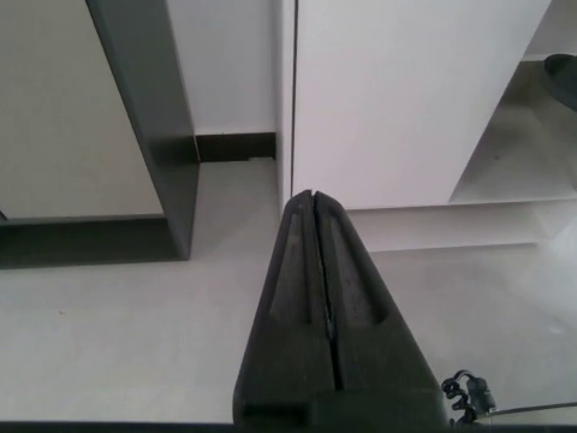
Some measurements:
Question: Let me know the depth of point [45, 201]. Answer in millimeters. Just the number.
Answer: 530

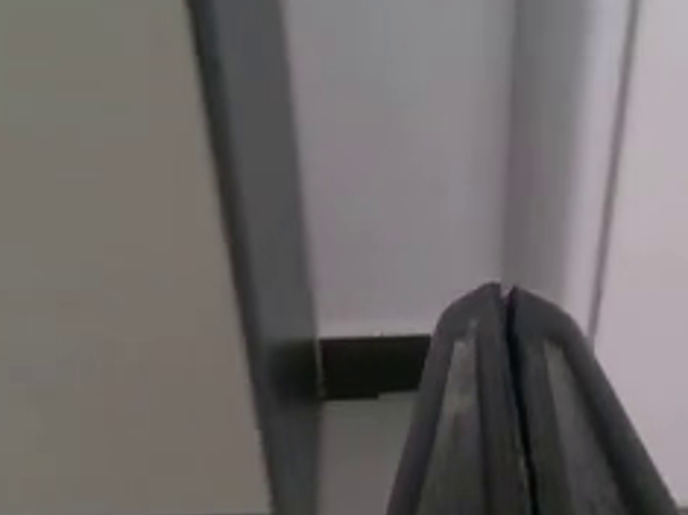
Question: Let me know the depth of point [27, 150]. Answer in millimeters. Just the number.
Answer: 453

